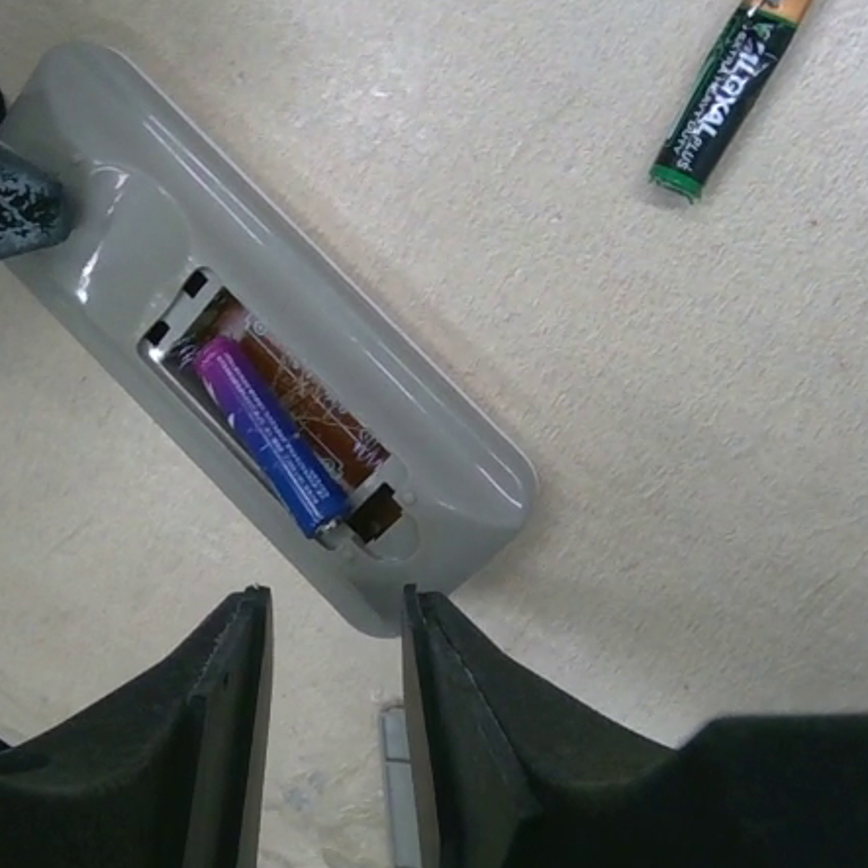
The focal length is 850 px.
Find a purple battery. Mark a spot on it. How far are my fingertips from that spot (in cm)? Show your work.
Where the fingertips would meet: pixel (337, 600), depth ≈ 14.8 cm
Purple battery: pixel (312, 496), depth ≈ 15.8 cm
Forward = object depth − fingertip depth = 15.8 − 14.8 = 1.0 cm
Right of the fingertips ≈ -0.5 cm
Down from the fingertips ≈ -1.7 cm
Total distance = √(forward² + right² + down²) = √(1.0² + (-0.5)² + (-1.7)²) = 2.0 cm
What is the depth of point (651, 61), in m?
0.15
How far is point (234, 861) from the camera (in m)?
0.10
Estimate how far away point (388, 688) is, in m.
0.19
